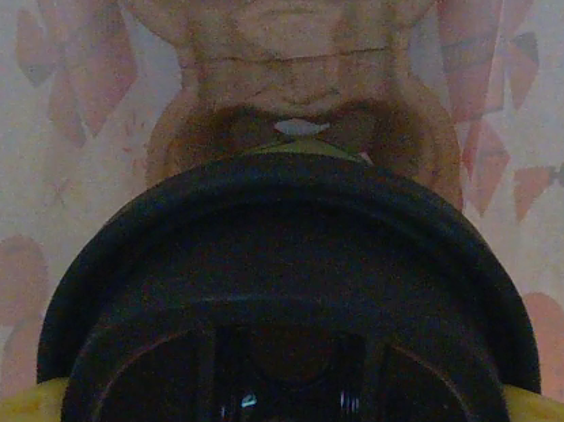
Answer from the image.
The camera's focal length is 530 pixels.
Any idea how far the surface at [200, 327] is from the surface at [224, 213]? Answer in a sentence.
The distance is about 2.3 cm.
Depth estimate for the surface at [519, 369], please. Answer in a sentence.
The camera is 9.1 cm from the surface at [519, 369].
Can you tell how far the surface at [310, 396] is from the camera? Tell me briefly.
Approximately 8.2 cm.
